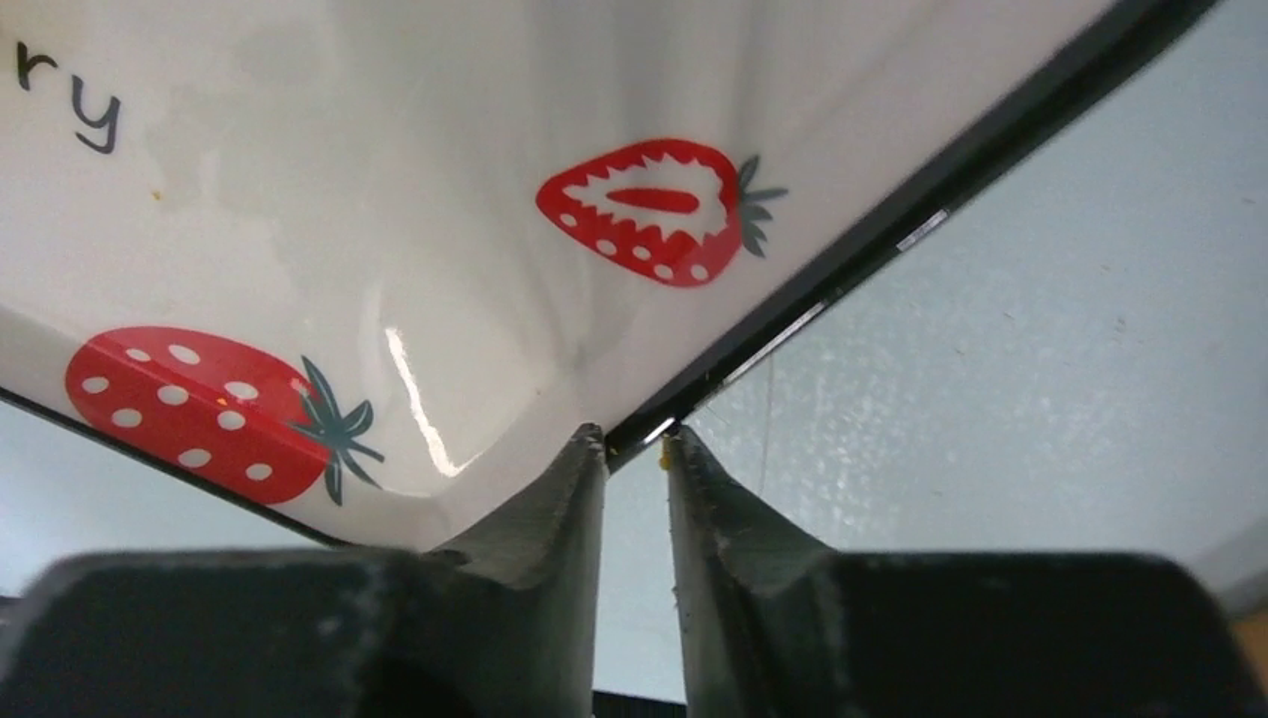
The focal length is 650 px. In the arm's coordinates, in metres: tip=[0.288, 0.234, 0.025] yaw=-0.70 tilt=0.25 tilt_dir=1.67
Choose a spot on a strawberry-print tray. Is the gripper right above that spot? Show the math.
Strawberry-print tray: at (407, 232)
Where the gripper would land: (645, 399)
Gap right in the image: about -0.050 m
Gap up in the image: about 0.043 m
Image right, in the arm's axes = (cos(yaw), sin(yaw)) = (cos(-0.70), sin(-0.70)) = (0.765, -0.644)
Image up, in the arm's axes = (-sin(yaw), cos(yaw)) = (0.644, 0.765)
Move = gap right * image right + gap up * image up = -0.050 * (0.765, -0.644) + 0.043 * (0.644, 0.765) = (-0.011, 0.065) m
Goal = tip + move = (0.288, 0.234) + (-0.011, 0.065) = (0.277, 0.299) m
Length of the move = sqrt((-0.011)^2 + 0.065^2) = 0.066 m
Lined up (within 0.02 m)? 0.066 >= 0.02, so no
